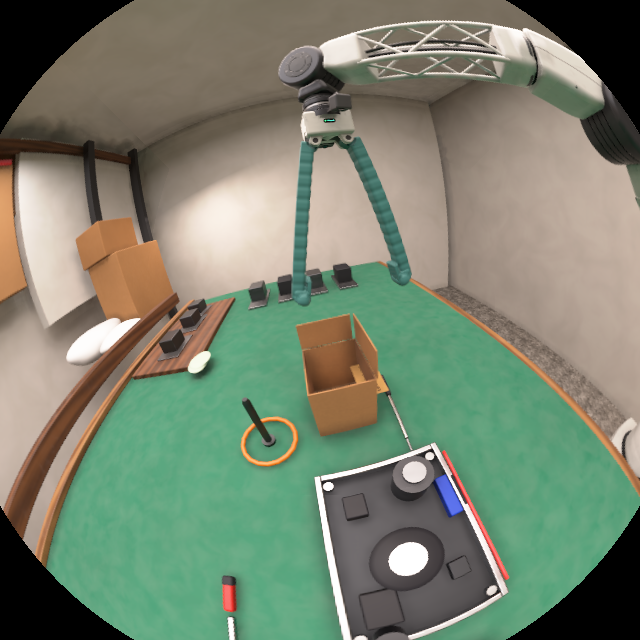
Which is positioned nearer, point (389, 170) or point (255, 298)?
point (255, 298)

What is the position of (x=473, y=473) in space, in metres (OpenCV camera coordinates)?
(0.268, 0.268, 0.258)

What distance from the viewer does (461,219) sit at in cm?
220.6

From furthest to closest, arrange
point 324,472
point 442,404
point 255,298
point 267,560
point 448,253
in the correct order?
point 448,253 > point 255,298 > point 442,404 > point 324,472 > point 267,560

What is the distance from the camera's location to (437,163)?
6.712 feet

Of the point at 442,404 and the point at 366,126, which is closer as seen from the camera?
the point at 442,404

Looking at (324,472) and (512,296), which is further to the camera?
(512,296)

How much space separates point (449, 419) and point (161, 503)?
0.633 meters

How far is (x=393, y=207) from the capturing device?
2276 mm

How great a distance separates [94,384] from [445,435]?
120.0 cm

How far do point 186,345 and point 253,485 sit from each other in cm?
71.3

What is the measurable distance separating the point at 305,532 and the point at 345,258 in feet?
8.199

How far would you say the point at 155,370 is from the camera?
2.282ft

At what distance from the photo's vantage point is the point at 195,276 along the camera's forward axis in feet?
7.615

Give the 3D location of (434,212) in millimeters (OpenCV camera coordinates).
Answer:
(1448, -1360, 2339)

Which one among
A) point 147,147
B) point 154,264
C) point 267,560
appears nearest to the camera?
point 267,560

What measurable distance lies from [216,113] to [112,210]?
1.477 metres

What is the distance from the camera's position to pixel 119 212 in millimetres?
1332

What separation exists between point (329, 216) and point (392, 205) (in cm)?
76.6

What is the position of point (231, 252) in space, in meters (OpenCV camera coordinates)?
(-0.986, -0.752, 2.276)

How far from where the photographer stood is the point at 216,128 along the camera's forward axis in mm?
1604

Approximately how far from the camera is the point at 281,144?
71.78 inches

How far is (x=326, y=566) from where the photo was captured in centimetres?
18.0
